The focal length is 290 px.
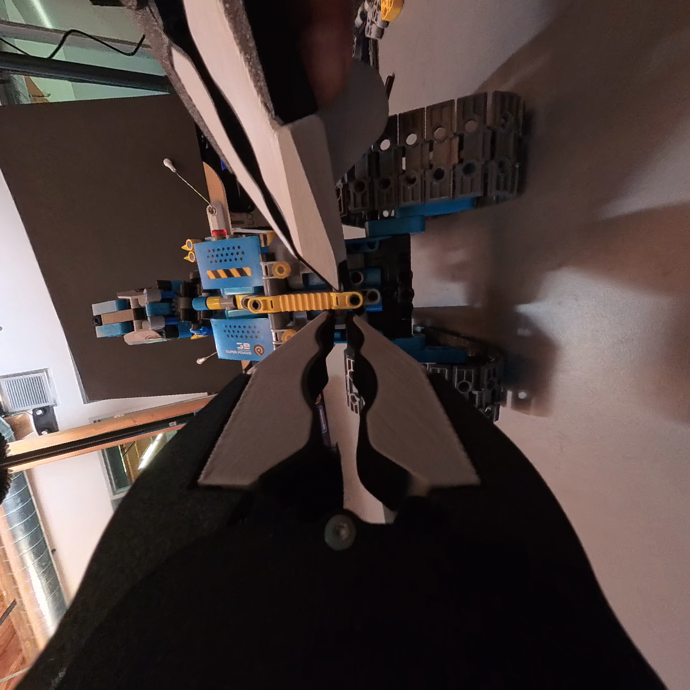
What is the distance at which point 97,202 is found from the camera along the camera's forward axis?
424 mm

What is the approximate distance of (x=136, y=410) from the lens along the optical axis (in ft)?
11.097

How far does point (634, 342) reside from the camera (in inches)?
4.51

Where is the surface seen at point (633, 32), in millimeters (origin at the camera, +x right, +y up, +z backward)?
(99, 107, -99)

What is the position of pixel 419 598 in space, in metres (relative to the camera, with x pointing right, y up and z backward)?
(0.011, -0.038, -0.044)

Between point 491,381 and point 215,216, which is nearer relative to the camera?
point 491,381

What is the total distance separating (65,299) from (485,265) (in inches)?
24.07

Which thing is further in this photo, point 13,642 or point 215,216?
point 13,642

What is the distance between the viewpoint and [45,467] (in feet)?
9.803

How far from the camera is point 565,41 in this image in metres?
0.117

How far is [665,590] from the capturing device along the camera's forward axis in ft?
0.393

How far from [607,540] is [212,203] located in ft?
1.702

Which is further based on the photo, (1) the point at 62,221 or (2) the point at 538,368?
(1) the point at 62,221

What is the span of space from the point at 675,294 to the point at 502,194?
2.91 inches

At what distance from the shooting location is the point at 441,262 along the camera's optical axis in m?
0.204

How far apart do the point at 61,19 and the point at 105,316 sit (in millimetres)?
5315

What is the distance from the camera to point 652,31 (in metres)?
0.095

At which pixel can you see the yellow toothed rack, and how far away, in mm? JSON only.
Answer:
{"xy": [303, 302], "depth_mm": 136}
